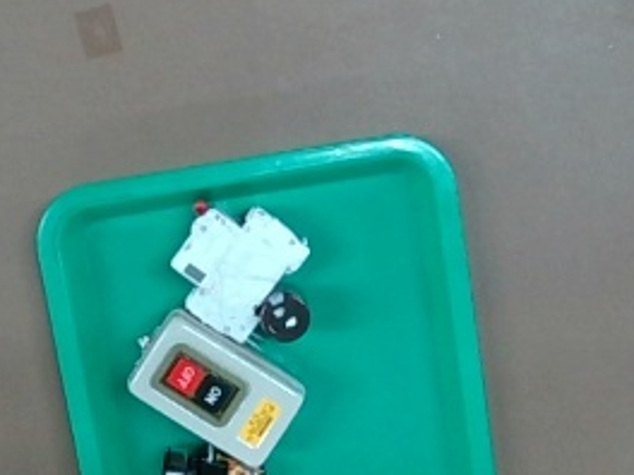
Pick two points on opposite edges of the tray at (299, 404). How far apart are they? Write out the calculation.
Real span ≈ 26.2 cm
Edges: (75, 440), (481, 375)
Span in the image = √((481 - 75)² + (440 - 375)²) = 411 px
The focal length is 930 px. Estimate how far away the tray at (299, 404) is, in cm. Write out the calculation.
Distance = focal length · real span / span in the image = 930 · 26.2 / 411 = 59.3 cm
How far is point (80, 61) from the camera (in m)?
0.589
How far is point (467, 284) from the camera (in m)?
0.589
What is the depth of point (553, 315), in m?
0.618
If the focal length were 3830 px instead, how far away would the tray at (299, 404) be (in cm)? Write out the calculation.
Distance = focal length · real span / span in the image = 3830 · 26.2 / 411 = 244.2 cm
